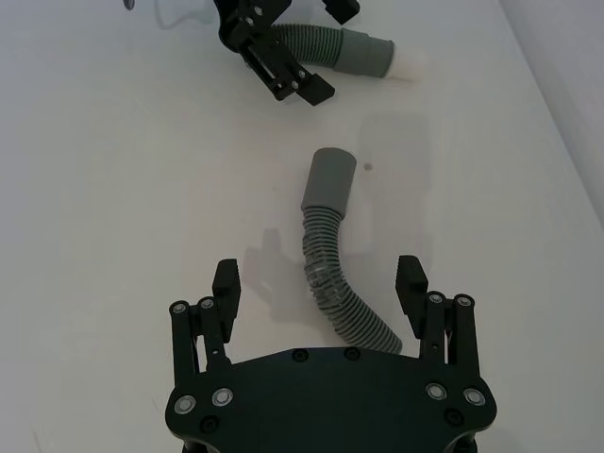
- Range to the spot at pixel (x=565, y=200)?
A: 28.4 centimeters
B: 41.5 centimeters
- A
- how far away is the spot at pixel (x=309, y=202) from the spot at pixel (x=456, y=142)
A: 28.1 centimeters
B: 58.4 centimeters
C: 121.5 centimeters
D: 13.5 centimeters
- D
- Estimate the true distance between the spot at pixel (x=87, y=326) and the spot at pixel (x=580, y=38).
A: 60.0 centimeters
B: 41.1 centimeters
- B
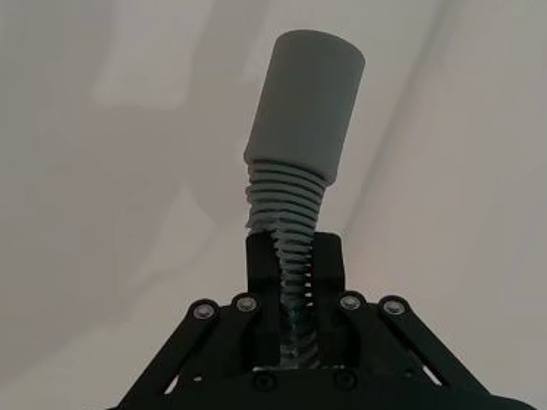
- Range to the spot at pixel (x=141, y=238)?
A: 22.9 centimeters
B: 40.8 centimeters
- A
- how far away is the spot at pixel (x=25, y=371) from the spot at pixel (x=98, y=274)
A: 8.3 centimeters
B: 4.2 centimeters
- B
- Estimate the true distance between the spot at pixel (x=85, y=385) and the spot at pixel (x=386, y=391).
A: 14.1 centimeters
B: 21.7 centimeters
- A
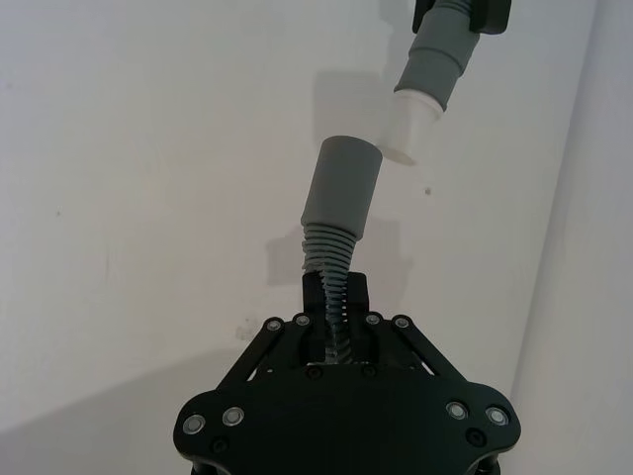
- Range to the spot at pixel (x=449, y=104)?
A: 23.4 centimeters
B: 10.6 centimeters
C: 15.7 centimeters
D: 34.9 centimeters
- D
- how far away is the spot at pixel (x=562, y=429) from the spot at pixel (x=596, y=62)
A: 84.6 centimeters
B: 39.1 centimeters
- B
- Estimate the true distance between the spot at pixel (x=292, y=436) and the spot at pixel (x=311, y=168).
A: 51.6 centimeters
B: 21.5 centimeters
C: 79.9 centimeters
D: 33.3 centimeters
- B
